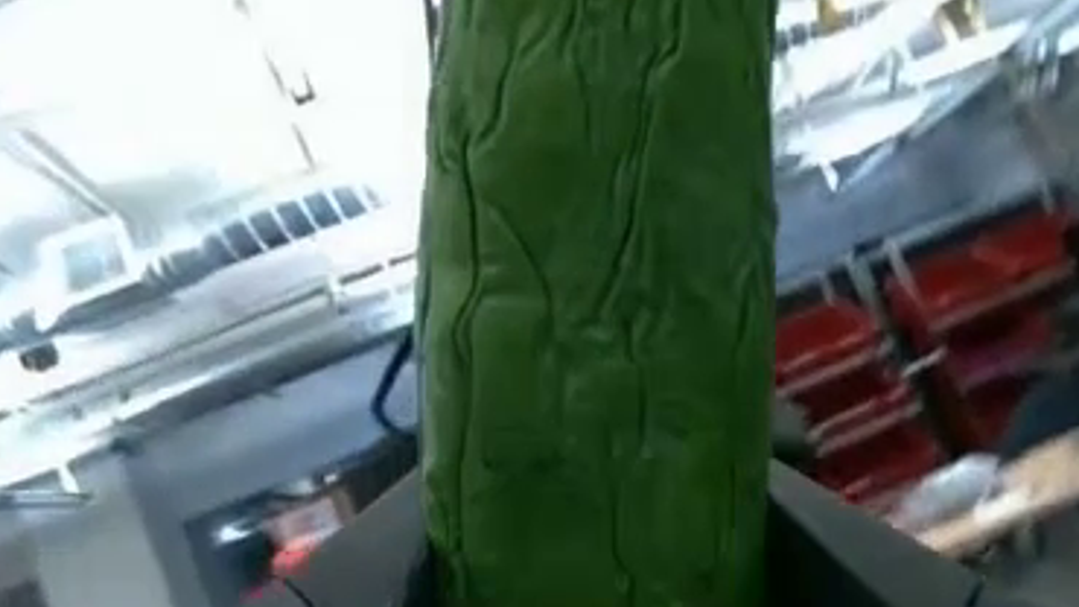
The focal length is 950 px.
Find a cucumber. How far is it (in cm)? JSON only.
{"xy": [599, 302], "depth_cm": 8.0}
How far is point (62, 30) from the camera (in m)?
2.88
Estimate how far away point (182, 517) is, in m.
4.77
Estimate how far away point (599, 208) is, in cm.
8.0
